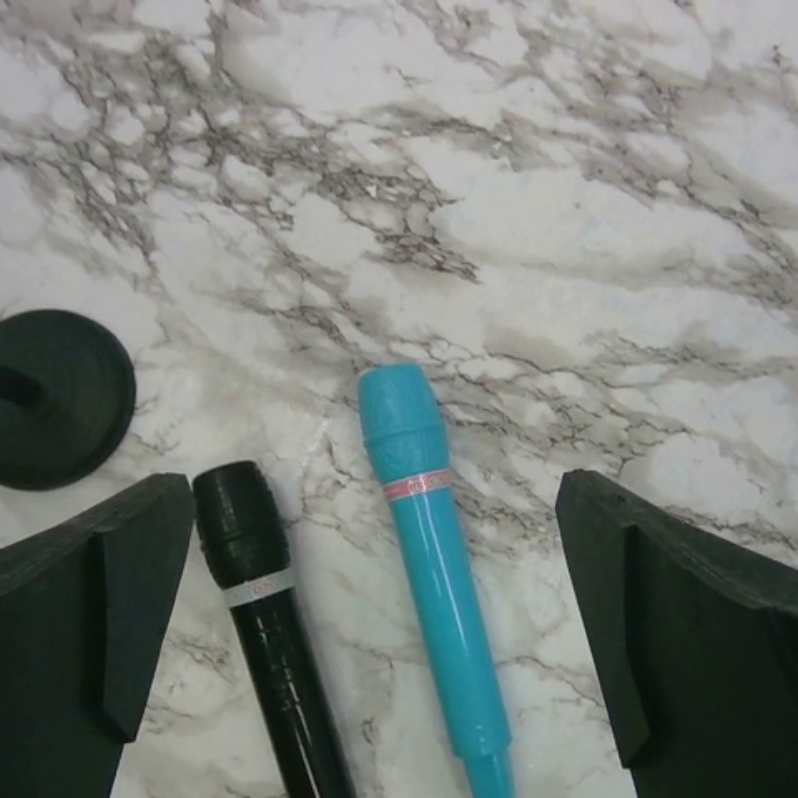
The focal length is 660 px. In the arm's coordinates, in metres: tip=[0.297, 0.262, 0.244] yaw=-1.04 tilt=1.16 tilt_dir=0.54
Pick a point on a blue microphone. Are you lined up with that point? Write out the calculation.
Blue microphone: pixel (429, 549)
Going straight down, the gripper lands at: (402, 547)
Gap right in the picture ≈ 0.014 m
Gap up in the picture ≈ -0.001 m
Picture right, in the arm's axes = (cos(yaw), sin(yaw)) = (cos(-1.04), sin(-1.04)) = (0.506, -0.862)
Picture up, in the arm's axes = (-sin(yaw), cos(yaw)) = (0.862, 0.506)
Move = gap right * picture right + gap up * picture up = 0.014 * (0.506, -0.862) + (-0.001) * (0.862, 0.506) = (0.006, -0.013) m
Target = tip + move = (0.297, 0.262) + (0.006, -0.013) = (0.303, 0.249) m
Distance to move = sqrt(0.006^2 + (-0.013)^2) = 0.014 m
Lined up (within 0.02 m)? 0.014 < 0.02, so yes
